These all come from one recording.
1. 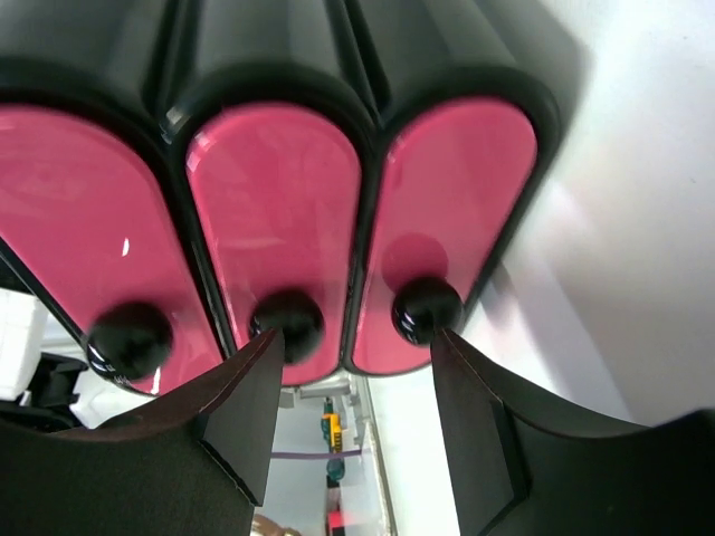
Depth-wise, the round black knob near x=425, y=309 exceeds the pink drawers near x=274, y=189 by 3 centimeters.
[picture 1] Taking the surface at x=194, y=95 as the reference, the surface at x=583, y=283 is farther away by 3 centimeters.
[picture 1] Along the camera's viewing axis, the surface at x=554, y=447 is 6 centimeters out.
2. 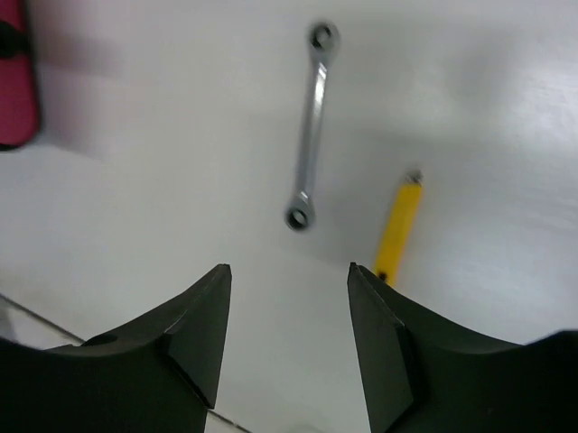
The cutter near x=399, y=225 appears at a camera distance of 23 centimeters.
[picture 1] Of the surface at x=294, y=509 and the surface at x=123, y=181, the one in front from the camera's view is the surface at x=123, y=181.
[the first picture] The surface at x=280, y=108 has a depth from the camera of 11 centimeters.
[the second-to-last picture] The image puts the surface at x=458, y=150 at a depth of 13 centimeters.
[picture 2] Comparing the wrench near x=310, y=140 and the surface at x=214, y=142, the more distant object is the surface at x=214, y=142.
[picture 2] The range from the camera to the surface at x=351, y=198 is 24 centimeters.
